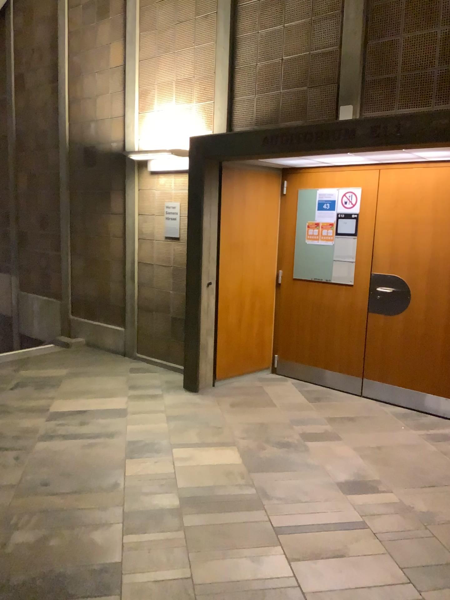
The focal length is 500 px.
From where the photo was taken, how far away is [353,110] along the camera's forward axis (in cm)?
367

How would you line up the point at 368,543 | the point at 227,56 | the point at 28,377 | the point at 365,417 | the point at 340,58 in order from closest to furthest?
the point at 368,543 → the point at 340,58 → the point at 365,417 → the point at 227,56 → the point at 28,377

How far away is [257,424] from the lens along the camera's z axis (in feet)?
12.7

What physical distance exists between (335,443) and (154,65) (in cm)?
384

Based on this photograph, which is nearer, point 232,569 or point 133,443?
point 232,569

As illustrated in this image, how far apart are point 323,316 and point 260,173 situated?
1.48 m

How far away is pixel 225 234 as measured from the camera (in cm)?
456

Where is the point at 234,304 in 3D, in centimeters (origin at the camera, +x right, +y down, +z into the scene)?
(10, 11, 475)

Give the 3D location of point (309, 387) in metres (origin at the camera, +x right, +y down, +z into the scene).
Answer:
(0.82, 0.90, 4.81)

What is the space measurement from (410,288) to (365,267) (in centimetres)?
44

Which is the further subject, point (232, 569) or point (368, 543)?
point (368, 543)

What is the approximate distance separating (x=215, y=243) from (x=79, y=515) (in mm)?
2567

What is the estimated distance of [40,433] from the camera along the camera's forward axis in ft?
11.5

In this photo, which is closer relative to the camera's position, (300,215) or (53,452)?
(53,452)

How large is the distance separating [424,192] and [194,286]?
2.06 m

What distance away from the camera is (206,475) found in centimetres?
304

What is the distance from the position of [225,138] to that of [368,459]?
8.66 ft

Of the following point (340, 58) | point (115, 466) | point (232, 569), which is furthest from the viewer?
point (340, 58)

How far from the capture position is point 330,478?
121 inches

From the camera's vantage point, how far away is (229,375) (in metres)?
4.86

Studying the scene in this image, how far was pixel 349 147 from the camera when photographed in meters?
3.45

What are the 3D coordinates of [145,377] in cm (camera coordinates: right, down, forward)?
(-76, 81, 485)

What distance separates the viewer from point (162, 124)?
4.94 m
